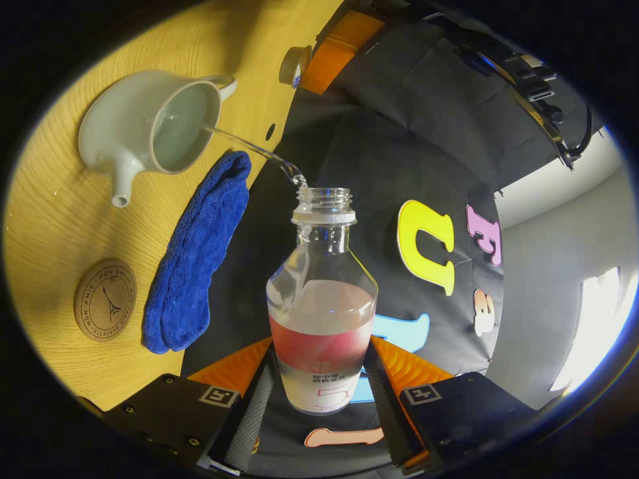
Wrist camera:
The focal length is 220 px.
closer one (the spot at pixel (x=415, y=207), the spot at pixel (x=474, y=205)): spot at pixel (x=415, y=207)
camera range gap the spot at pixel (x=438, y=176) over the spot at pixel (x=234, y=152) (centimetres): 43.8
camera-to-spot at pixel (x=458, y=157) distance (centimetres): 73.2
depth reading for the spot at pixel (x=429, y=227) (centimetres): 61.2
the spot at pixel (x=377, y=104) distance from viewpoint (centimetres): 62.5
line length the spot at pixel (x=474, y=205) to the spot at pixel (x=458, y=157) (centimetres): 25.7
